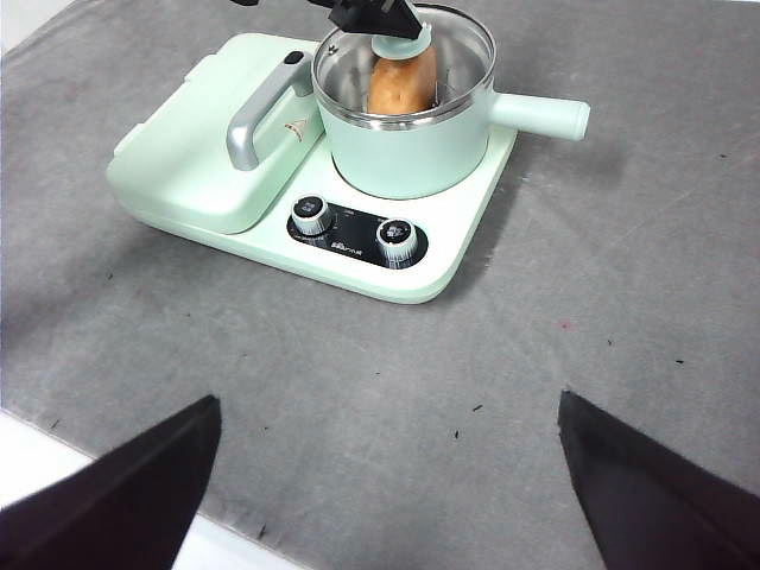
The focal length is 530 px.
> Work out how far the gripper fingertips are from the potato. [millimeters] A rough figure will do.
385 millimeters
